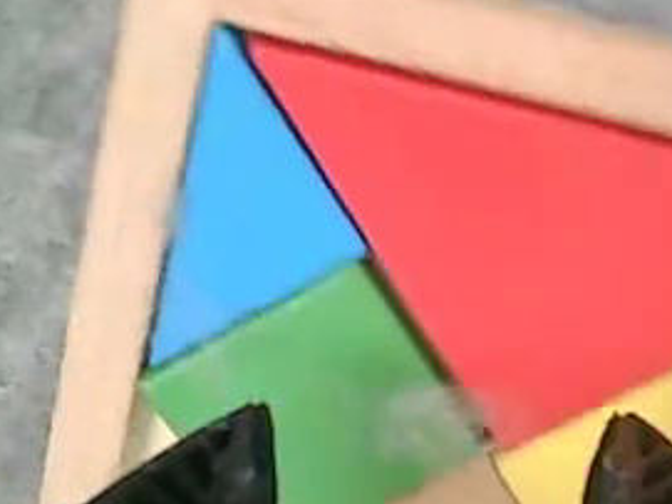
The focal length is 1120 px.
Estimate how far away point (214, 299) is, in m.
0.15
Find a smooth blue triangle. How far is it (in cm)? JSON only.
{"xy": [264, 229], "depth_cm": 14.9}
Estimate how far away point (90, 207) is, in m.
0.15
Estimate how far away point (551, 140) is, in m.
0.15
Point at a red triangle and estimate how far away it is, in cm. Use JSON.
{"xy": [569, 254], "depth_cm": 15.2}
